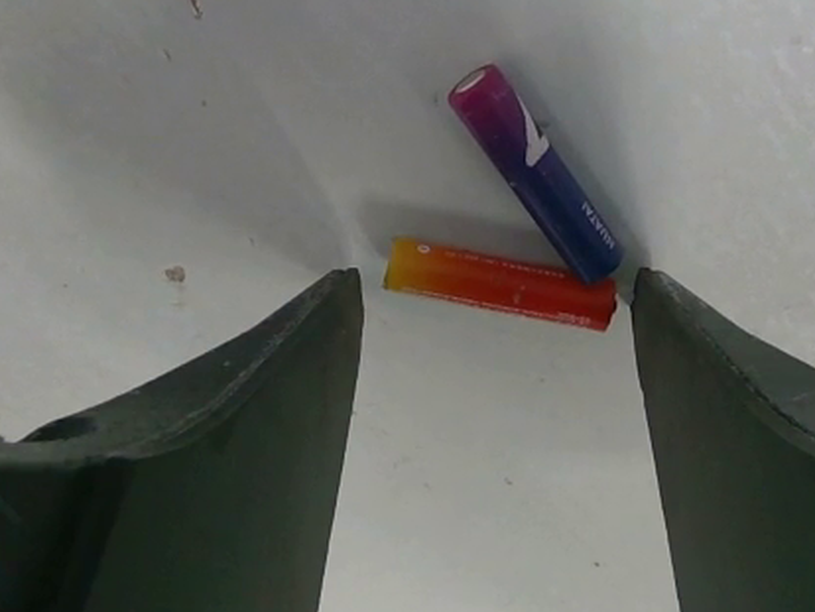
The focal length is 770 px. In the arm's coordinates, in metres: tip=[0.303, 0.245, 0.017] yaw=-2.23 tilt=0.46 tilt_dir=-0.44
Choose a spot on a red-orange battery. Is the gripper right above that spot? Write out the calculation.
Red-orange battery: at (540, 292)
Going straight down, the gripper lands at: (497, 291)
Gap right in the picture ~ 0.009 m
Gap up in the picture ~ 0.002 m
Picture right, in the arm's axes = (cos(yaw), sin(yaw)) = (cos(-2.23), sin(-2.23)) = (-0.612, -0.790)
Picture up, in the arm's axes = (-sin(yaw), cos(yaw)) = (0.790, -0.612)
Move = gap right * picture right + gap up * picture up = 0.009 * (-0.612, -0.790) + 0.002 * (0.790, -0.612) = (-0.004, -0.008) m
Goal = tip + move = (0.303, 0.245) + (-0.004, -0.008) = (0.299, 0.237) m
Distance to move = sqrt((-0.004)**2 + (-0.008)**2) = 0.009 m
Lined up (within 0.02 m)? 0.009 < 0.02, so yes
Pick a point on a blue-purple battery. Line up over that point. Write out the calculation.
Blue-purple battery: at (487, 101)
Going straight down, the gripper lands at: (497, 291)
Gap right in the picture ~ -0.001 m
Gap up in the picture ~ 0.040 m
Picture right, in the arm's axes = (cos(yaw), sin(yaw)) = (cos(-2.23), sin(-2.23)) = (-0.612, -0.790)
Picture up, in the arm's axes = (-sin(yaw), cos(yaw)) = (0.790, -0.612)
Move = gap right * picture right + gap up * picture up = -0.001 * (-0.612, -0.790) + 0.040 * (0.790, -0.612) = (0.032, -0.024) m
Goal = tip + move = (0.303, 0.245) + (0.032, -0.024) = (0.335, 0.221) m
Distance to move = sqrt(0.032**2 + (-0.024)**2) = 0.040 m
Already lined up (within 0.02 m)? 0.040 >= 0.02, so no
